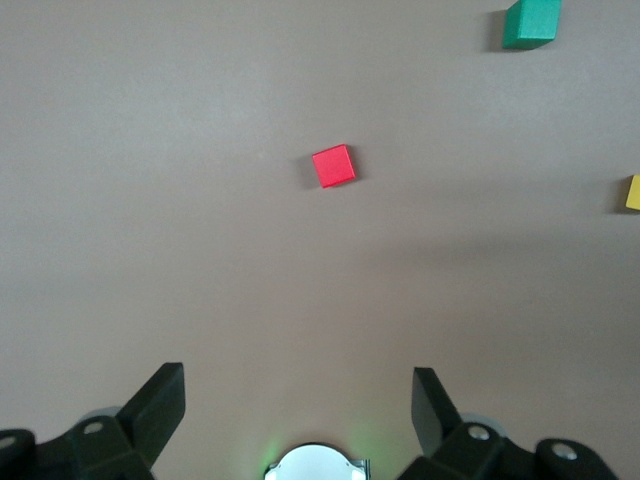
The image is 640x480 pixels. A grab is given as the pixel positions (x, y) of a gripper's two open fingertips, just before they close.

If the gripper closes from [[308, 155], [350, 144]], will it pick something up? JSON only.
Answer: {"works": true}

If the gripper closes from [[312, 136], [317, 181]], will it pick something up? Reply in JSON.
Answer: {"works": false, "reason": "finger_hits_object"}

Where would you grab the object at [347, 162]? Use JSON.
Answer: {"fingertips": [[311, 173], [357, 158]]}

